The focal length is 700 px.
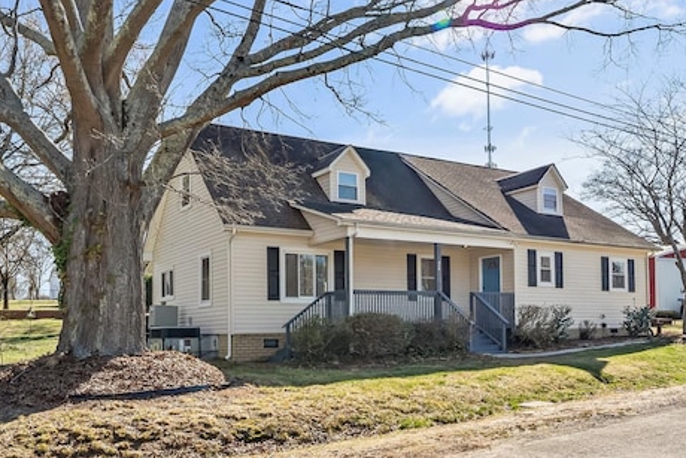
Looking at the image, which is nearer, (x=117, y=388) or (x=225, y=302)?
(x=117, y=388)

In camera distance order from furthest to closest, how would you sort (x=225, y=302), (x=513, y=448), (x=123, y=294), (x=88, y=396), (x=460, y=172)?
(x=460, y=172) > (x=225, y=302) > (x=123, y=294) > (x=88, y=396) > (x=513, y=448)

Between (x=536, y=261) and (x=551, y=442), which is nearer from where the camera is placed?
(x=551, y=442)

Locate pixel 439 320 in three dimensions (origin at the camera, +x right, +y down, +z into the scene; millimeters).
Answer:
(2427, 2294, 17541)

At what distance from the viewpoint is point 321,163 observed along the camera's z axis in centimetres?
2083

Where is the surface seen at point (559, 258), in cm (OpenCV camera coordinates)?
(715, 98, 2276)

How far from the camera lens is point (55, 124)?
2429cm

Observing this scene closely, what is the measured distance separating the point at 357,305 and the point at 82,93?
8209 millimetres

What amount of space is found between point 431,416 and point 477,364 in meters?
5.09

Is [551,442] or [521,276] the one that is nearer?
[551,442]

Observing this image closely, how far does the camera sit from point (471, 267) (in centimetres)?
2225

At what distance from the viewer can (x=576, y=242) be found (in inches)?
894

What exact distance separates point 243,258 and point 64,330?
20.5 ft

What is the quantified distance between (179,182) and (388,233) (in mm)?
7495

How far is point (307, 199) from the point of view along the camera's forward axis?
19539 millimetres

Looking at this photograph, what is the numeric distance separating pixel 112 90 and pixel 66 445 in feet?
22.6

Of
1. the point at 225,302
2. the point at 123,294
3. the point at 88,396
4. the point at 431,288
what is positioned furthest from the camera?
the point at 431,288

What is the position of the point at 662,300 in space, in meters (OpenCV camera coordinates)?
(16.86, 3.77, 35.98)

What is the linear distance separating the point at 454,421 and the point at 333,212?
8.77 metres

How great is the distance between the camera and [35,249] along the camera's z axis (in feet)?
141

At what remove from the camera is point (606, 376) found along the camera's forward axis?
13.9 meters

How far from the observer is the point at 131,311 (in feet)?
39.4

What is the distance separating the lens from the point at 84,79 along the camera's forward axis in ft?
37.6
